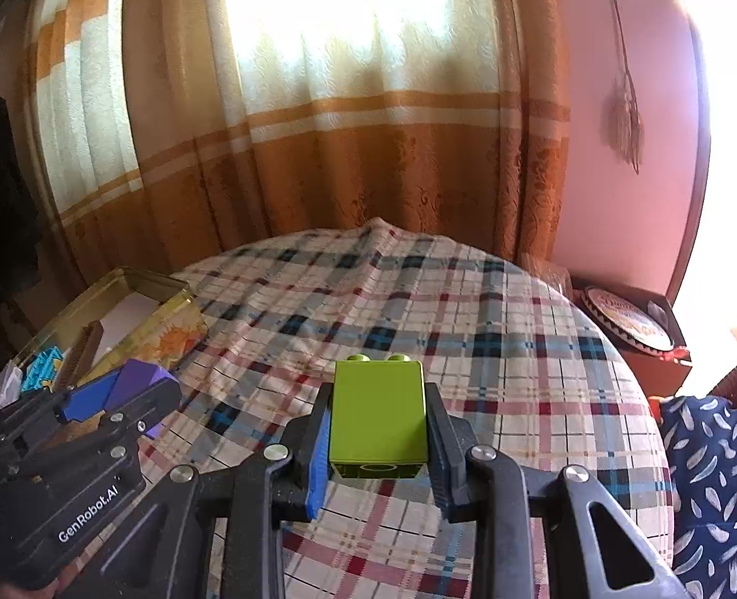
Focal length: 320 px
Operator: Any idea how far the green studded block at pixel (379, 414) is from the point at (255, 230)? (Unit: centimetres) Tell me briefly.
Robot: Roughly 71.3 centimeters in a straight line.
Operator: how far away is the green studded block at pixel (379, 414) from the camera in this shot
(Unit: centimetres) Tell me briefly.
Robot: Roughly 9.7 centimeters.
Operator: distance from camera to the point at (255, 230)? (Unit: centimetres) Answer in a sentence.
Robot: That's 72.2 centimeters.
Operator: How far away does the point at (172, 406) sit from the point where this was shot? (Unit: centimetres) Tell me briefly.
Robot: 13.8 centimeters.
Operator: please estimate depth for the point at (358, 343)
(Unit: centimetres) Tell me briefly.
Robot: 24.1 centimeters from the camera.
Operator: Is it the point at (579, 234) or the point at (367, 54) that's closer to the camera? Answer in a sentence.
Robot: The point at (367, 54) is the nearer one.
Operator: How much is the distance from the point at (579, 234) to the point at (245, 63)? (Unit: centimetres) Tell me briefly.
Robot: Looks like 83.4 centimeters.
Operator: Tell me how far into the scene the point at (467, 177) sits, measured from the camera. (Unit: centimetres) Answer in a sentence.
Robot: That's 55.7 centimeters.
